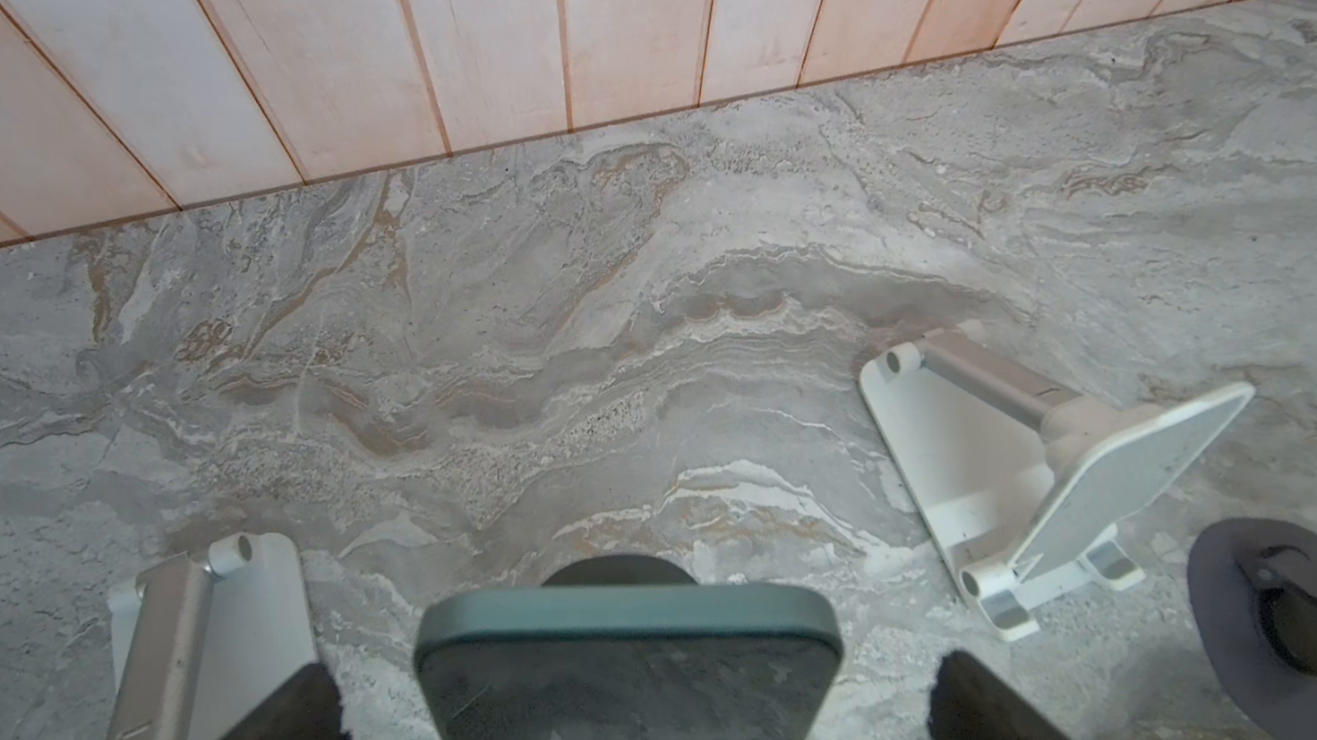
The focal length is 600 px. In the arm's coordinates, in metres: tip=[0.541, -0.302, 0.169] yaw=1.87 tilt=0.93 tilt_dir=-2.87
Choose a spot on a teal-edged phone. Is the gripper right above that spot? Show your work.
Teal-edged phone: pixel (625, 705)
Where the gripper would land: (627, 696)
Offset right in the picture ≈ 0.001 m
Offset up in the picture ≈ -0.001 m
Picture right, in the arm's axes = (cos(yaw), sin(yaw)) = (cos(1.87), sin(1.87)) = (-0.295, 0.956)
Picture up, in the arm's axes = (-sin(yaw), cos(yaw)) = (-0.956, -0.295)
Move = offset right × picture right + offset up × picture up = 0.001 × (-0.295, 0.956) + (-0.001) × (-0.956, -0.295) = (0.001, 0.001) m
Goal = tip + move = (0.541, -0.302) + (0.001, 0.001) = (0.542, -0.301) m
Length of the move = √(0.001² + 0.001²) = 0.001 m
Lined up (within 0.02 m)? 0.001 < 0.02, so yes
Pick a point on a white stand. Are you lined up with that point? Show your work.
White stand: pixel (1024, 463)
Where the gripper would land: (627, 696)
Offset right in the picture ≈ 0.183 m
Offset up in the picture ≈ 0.078 m
Picture right, in the arm's axes = (cos(yaw), sin(yaw)) = (cos(1.87), sin(1.87)) = (-0.295, 0.956)
Picture up, in the arm's axes = (-sin(yaw), cos(yaw)) = (-0.956, -0.295)
Move = offset right × picture right + offset up × picture up = 0.183 × (-0.295, 0.956) + 0.078 × (-0.956, -0.295) = (-0.129, 0.152) m
Goal = tip + move = (0.541, -0.302) + (-0.129, 0.152) = (0.412, -0.150) m
Length of the move = √((-0.129)² + 0.152²) = 0.199 m
Lined up (within 0.02 m)? 0.199 ≥ 0.02, so no
